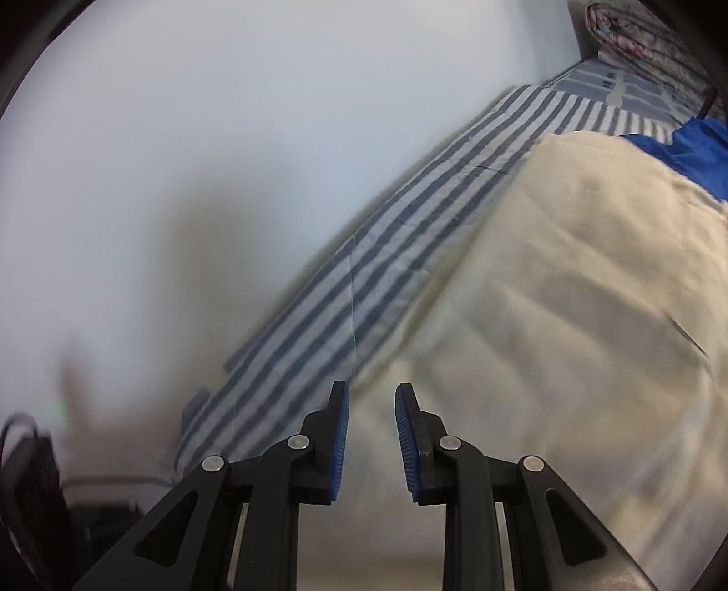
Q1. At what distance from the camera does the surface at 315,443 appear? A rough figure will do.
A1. 8 centimeters

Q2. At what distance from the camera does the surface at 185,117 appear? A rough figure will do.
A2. 17 centimeters

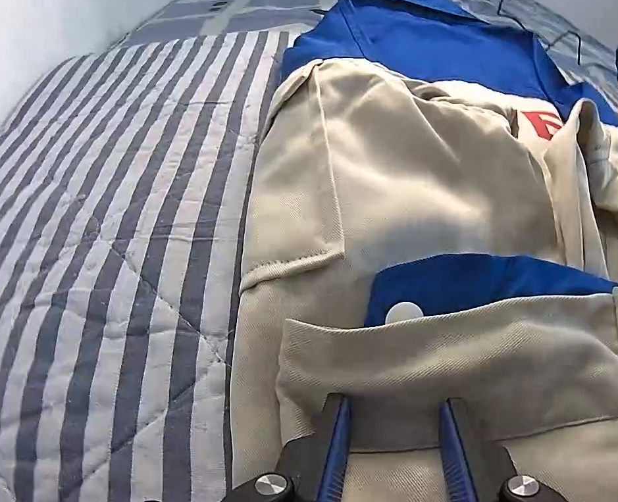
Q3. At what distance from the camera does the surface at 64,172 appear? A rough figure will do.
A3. 23 centimeters

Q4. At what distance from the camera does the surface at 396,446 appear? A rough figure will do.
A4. 11 centimeters

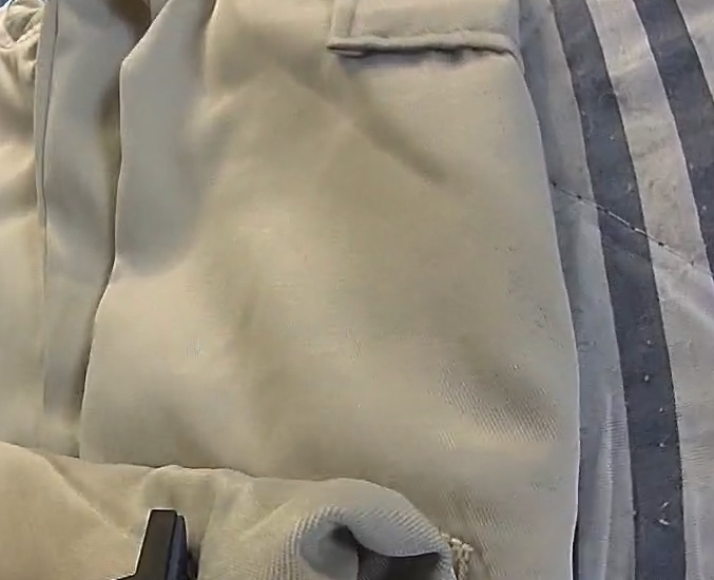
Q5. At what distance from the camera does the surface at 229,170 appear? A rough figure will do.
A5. 17 centimeters

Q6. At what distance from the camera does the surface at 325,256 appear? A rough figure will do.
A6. 14 centimeters

